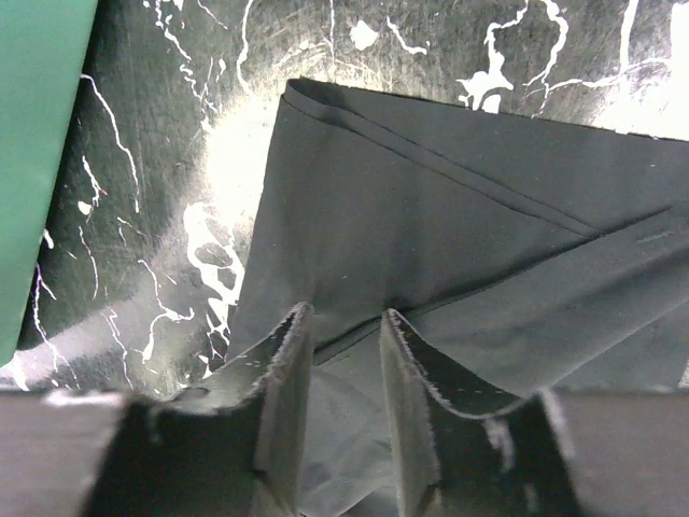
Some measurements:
[request] Give the depth of the point at (x=423, y=72) relative to the camera.
[reply] roughly 11.5 cm
[request] Tell me the distance from the camera to the point at (x=255, y=33).
[reply] roughly 12.4 cm
[request] camera to the point at (x=230, y=156) distance pls
[reply] roughly 14.5 cm
[request] Tell me whether the point at (x=291, y=147) is closer to the camera than the point at (x=50, y=218).
[reply] yes
[request] what is distance between the point at (x=364, y=363) and the point at (x=50, y=218)
[reply] roughly 15.2 cm
